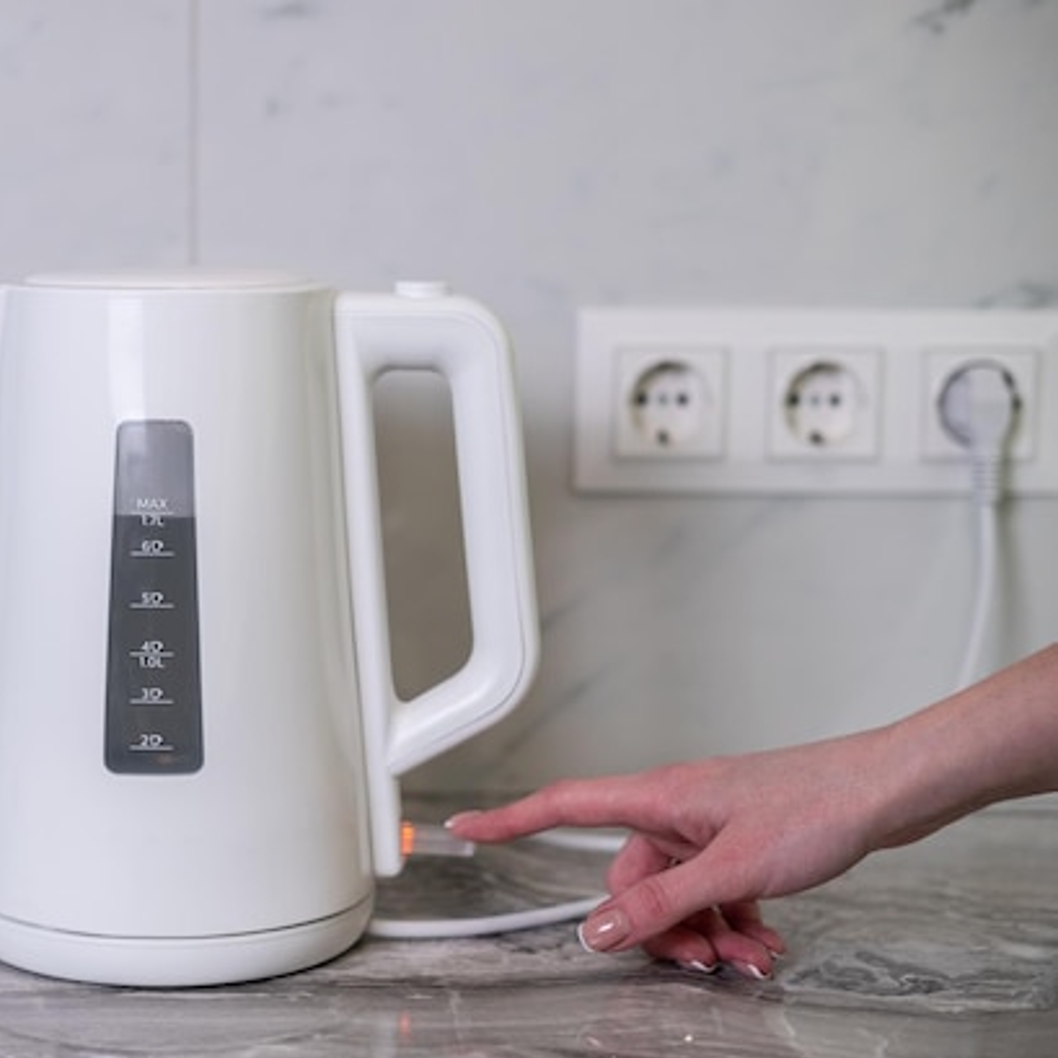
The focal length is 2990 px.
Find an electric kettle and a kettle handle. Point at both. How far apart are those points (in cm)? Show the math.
Electric kettle: at (208, 611), depth ≈ 101.2 cm
Kettle handle: at (485, 531), depth ≈ 104.9 cm
Offset across the image ≈ 10.0 cm
Depth offset = 104.9 - 101.2 = 3.7 cm
Distance = sqrt(offset across the image^2 + depth offset^2) = sqrt(10.0^2 + 3.7^2) = 10.7 cm
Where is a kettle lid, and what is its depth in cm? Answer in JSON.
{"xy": [174, 280], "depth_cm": 101.8}
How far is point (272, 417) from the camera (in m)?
1.02
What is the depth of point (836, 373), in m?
1.23
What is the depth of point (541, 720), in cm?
125.8
